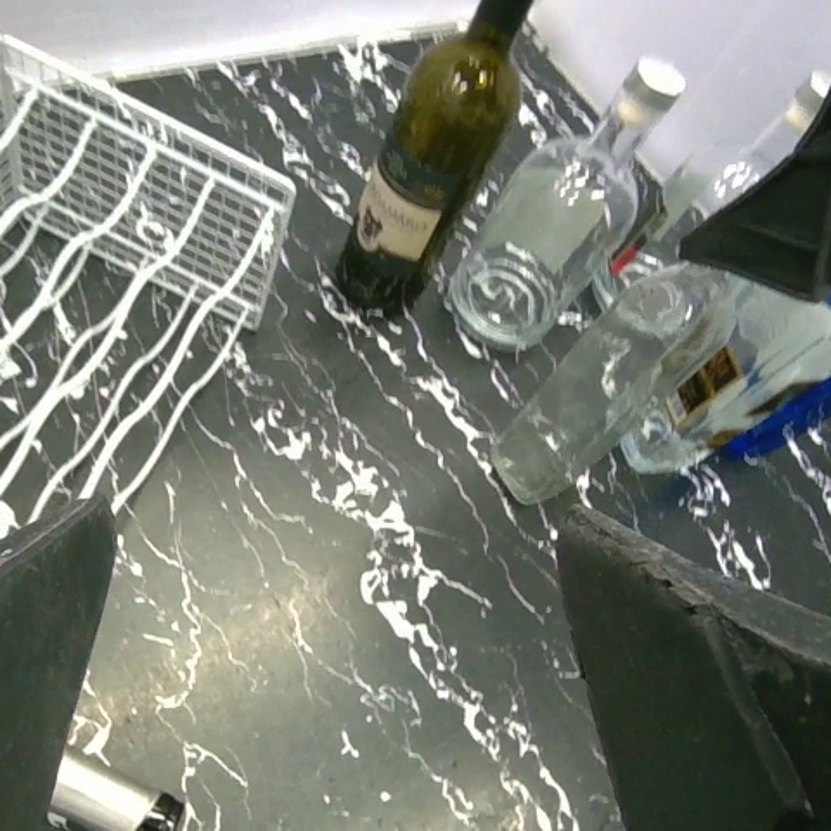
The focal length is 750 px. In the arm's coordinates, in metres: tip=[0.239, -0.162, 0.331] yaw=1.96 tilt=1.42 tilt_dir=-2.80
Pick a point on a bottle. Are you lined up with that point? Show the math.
Bottle: pixel (459, 104)
Where the gripper would land, going straight down: (175, 737)
Error right in the picture ≈ 0.113 m
Error up in the picture ≈ 0.333 m
Picture right, in the arm's axes = (cos(yaw), sin(yaw)) = (cos(1.96), sin(1.96)) = (-0.379, 0.925)
Picture up, in the arm's axes = (-sin(yaw), cos(yaw)) = (-0.925, -0.379)
Move = error right * picture right + error up * picture up = 0.113 * (-0.379, 0.925) + 0.333 * (-0.925, -0.379) = (-0.351, -0.022) m
Goal = tip + move = (0.239, -0.162) + (-0.351, -0.022) = (-0.112, -0.184) m
Distance to move = sqrt((-0.351)^2 + (-0.022)^2) = 0.352 m
Lined up (within 0.02 m)? 0.352 >= 0.02, so no
